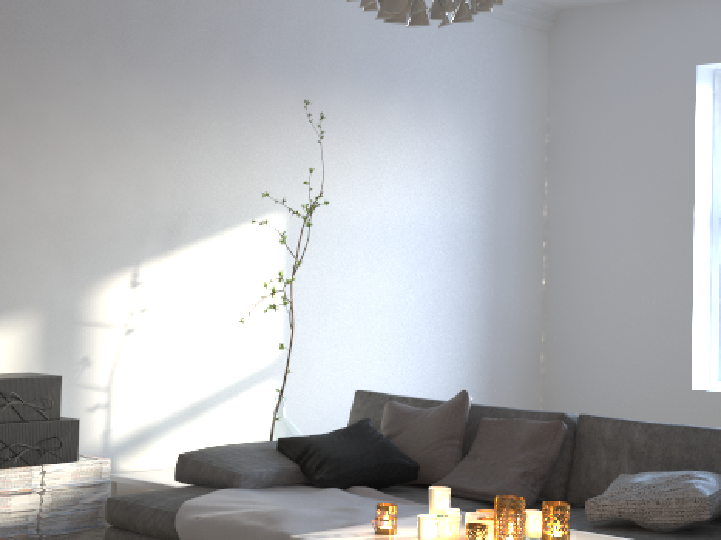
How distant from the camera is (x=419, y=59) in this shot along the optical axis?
22.9 ft

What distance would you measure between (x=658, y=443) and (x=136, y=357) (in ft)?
6.95

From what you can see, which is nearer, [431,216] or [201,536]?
[201,536]

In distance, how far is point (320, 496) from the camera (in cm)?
478

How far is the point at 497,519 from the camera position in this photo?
358cm

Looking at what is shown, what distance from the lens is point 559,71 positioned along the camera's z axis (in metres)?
7.82

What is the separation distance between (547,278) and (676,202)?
905 millimetres

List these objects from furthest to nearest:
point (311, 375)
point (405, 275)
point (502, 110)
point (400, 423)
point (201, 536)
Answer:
point (502, 110)
point (405, 275)
point (311, 375)
point (400, 423)
point (201, 536)

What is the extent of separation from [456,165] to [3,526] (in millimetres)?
3308

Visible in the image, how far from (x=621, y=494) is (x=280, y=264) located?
7.64ft

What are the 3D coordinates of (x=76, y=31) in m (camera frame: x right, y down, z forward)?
(-1.12, -0.94, 5.34)

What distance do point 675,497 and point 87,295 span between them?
2.42 m

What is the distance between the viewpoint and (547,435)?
4993mm

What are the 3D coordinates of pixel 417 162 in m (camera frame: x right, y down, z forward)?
(0.29, -0.55, 6.98)

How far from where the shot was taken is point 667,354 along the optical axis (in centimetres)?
734

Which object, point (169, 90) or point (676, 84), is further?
point (676, 84)

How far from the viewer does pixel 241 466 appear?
492 cm

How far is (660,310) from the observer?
737cm

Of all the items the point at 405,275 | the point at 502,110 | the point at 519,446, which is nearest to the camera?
the point at 519,446

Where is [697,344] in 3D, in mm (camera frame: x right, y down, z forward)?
(1771, 392, 7281)

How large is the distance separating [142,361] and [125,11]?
1.44 m

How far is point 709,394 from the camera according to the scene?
7.17m

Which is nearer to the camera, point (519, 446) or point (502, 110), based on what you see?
point (519, 446)
